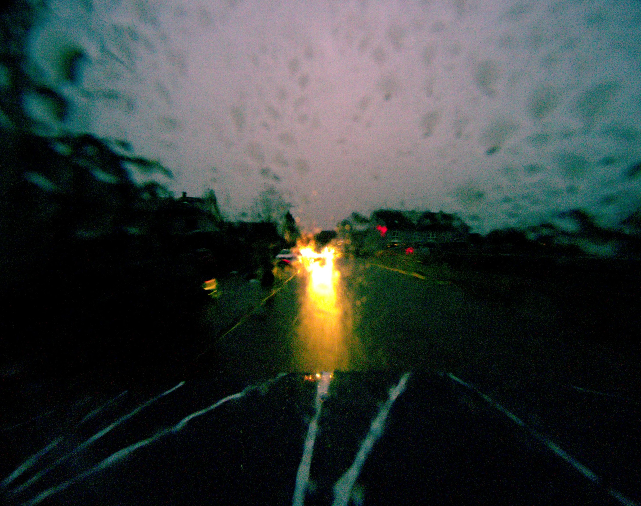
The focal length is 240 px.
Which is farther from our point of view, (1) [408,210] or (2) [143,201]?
(1) [408,210]

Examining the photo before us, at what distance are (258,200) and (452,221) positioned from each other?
198ft

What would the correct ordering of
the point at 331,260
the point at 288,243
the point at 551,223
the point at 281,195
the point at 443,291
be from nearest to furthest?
1. the point at 443,291
2. the point at 281,195
3. the point at 551,223
4. the point at 331,260
5. the point at 288,243

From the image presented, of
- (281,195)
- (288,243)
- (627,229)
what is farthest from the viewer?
(288,243)

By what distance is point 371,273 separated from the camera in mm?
15589

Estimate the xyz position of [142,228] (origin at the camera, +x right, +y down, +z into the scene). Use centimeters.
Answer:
(-1519, -210, 2104)

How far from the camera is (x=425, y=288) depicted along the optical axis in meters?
9.35

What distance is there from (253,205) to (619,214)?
22.2m

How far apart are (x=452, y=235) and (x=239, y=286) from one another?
60.0 m

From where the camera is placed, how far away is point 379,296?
27.7 ft

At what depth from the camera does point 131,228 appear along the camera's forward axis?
1991 centimetres

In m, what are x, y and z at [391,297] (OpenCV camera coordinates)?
(2.40, 1.51, 8.00)

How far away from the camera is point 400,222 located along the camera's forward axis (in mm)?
54950

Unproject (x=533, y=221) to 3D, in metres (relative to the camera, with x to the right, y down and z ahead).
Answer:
(18.77, -2.78, 20.65)

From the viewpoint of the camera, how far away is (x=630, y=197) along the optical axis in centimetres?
1359

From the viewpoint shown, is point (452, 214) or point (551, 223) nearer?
point (551, 223)

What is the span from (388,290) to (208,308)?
6.75m

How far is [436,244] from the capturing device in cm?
5149

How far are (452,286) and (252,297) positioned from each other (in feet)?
24.0

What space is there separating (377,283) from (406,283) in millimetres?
1277

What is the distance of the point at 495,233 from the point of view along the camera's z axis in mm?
68179

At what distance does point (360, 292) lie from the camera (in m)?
9.27

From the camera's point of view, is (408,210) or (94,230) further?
(408,210)
